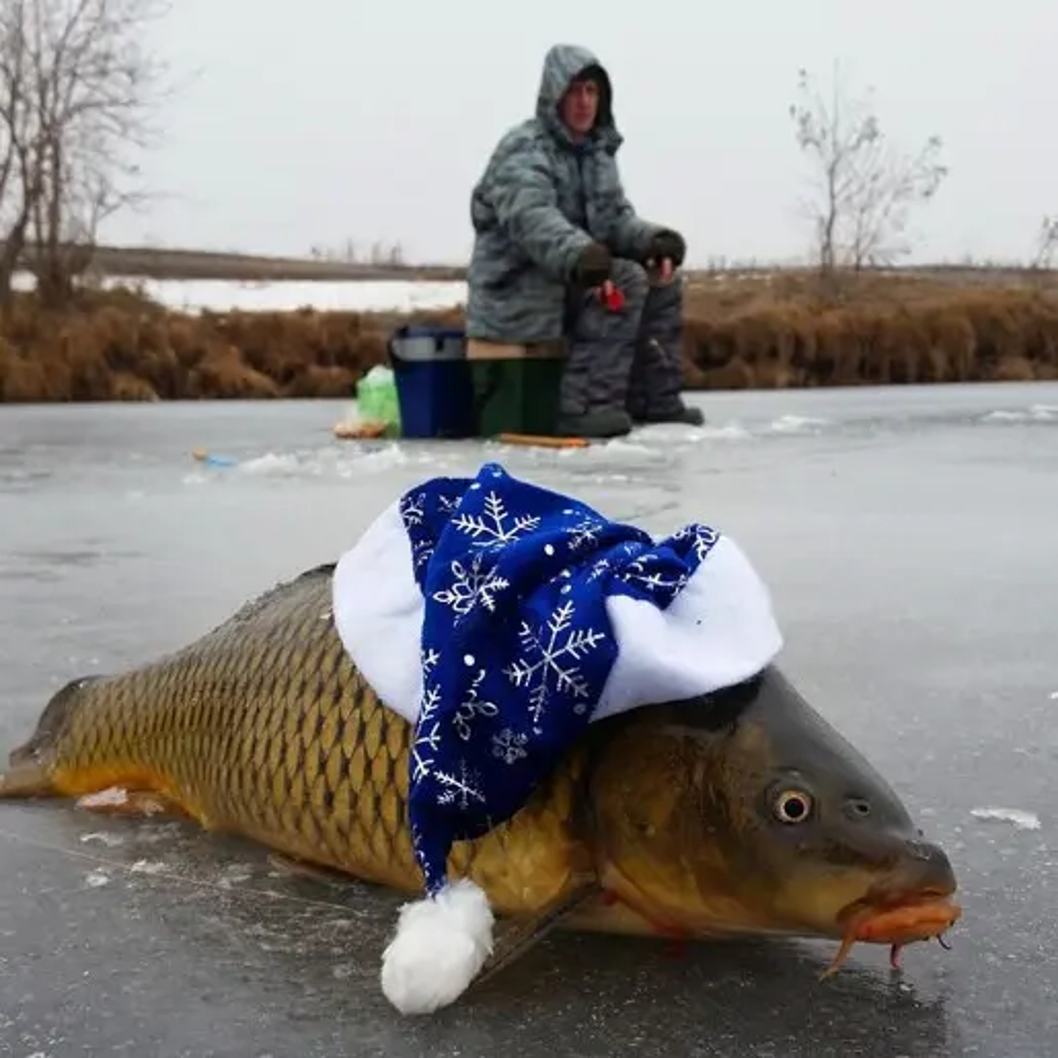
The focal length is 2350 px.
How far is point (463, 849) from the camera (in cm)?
133.8
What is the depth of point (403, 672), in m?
1.354
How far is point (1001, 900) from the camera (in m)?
1.352
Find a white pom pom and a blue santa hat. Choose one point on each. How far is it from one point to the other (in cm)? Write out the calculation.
White pom pom: at (438, 948), depth ≈ 128.4 cm
Blue santa hat: at (522, 664), depth ≈ 131.5 cm
Difference across the image ≈ 16.0 cm
Depth difference = 131.5 - 128.4 = 3.1 cm
Distance = √(difference across the image² + depth difference²) = √(16.0² + 3.1²) = 16.3 cm
